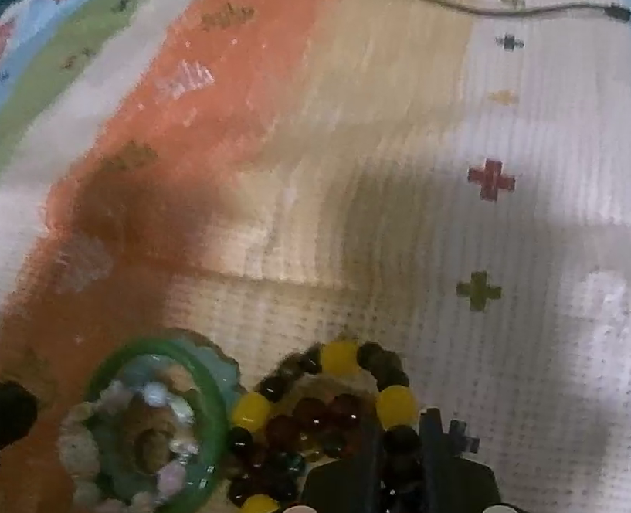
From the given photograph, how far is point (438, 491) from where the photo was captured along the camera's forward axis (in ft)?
0.258

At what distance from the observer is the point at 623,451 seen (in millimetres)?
124

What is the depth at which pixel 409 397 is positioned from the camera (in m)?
0.127

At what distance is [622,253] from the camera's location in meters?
0.158

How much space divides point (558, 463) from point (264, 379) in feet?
0.354

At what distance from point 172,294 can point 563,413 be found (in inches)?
6.40

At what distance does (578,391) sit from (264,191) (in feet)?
0.505

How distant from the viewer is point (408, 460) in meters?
0.111

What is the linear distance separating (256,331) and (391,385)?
0.221 ft

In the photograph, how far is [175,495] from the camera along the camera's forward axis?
15.2cm

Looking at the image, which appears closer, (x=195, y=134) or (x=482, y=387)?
(x=482, y=387)

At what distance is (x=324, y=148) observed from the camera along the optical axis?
219 mm

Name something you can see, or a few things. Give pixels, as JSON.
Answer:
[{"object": "bangle", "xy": [208, 420]}]

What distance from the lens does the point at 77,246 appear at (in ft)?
0.748

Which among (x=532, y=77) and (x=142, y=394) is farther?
(x=532, y=77)

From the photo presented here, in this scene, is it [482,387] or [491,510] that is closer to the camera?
[491,510]

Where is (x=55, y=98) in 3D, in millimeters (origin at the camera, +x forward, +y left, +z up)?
(308, 200, 122)

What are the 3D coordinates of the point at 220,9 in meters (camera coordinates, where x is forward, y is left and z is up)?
(0.312, 0.076, 0.181)
